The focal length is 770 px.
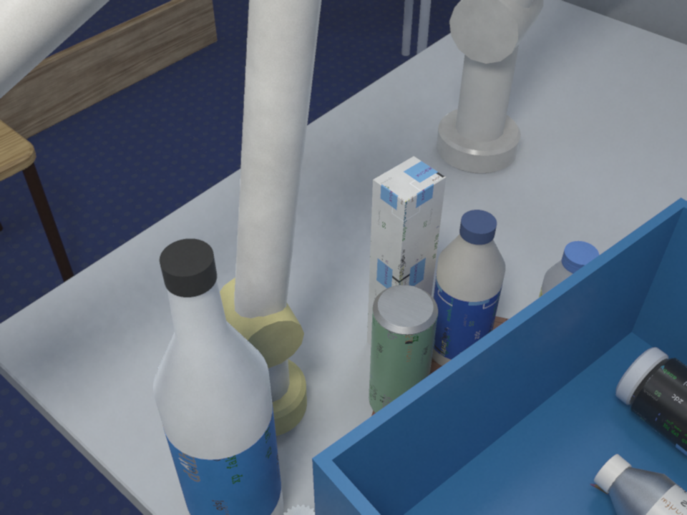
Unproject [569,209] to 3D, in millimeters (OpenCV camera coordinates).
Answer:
(266, -57, 911)

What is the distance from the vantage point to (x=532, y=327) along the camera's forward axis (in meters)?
0.584

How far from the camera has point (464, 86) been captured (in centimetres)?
91.2

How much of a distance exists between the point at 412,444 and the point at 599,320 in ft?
0.750

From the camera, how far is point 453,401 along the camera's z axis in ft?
1.854

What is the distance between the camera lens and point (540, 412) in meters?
0.708

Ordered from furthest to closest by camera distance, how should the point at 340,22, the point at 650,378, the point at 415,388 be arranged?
the point at 340,22 → the point at 650,378 → the point at 415,388

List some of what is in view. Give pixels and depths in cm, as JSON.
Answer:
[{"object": "jar", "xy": [658, 395], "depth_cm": 65.9}, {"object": "can", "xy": [400, 342], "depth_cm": 61.7}]

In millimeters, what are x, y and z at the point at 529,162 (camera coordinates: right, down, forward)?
(234, -120, 974)

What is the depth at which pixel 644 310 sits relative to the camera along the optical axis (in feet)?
2.452

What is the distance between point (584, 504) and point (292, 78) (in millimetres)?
429

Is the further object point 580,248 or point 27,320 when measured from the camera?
point 27,320

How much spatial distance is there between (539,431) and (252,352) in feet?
1.041

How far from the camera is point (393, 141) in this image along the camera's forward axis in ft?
3.291

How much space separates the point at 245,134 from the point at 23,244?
1736 millimetres

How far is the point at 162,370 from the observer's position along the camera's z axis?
490 millimetres

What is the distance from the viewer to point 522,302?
2.649 ft

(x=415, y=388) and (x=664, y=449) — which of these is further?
(x=664, y=449)
